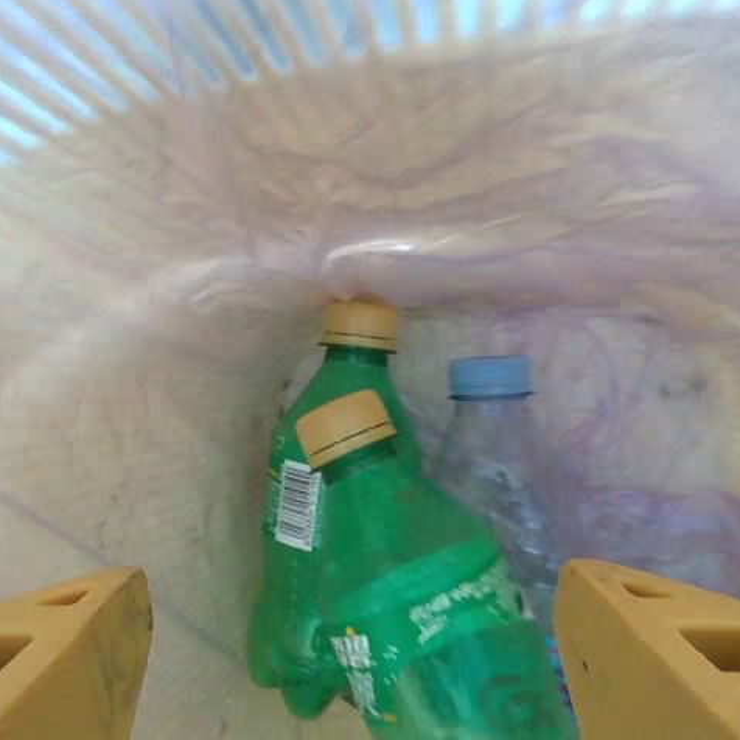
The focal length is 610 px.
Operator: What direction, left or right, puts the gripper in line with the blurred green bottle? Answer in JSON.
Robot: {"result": "right"}
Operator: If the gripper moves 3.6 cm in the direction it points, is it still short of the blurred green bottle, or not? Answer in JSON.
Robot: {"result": true}
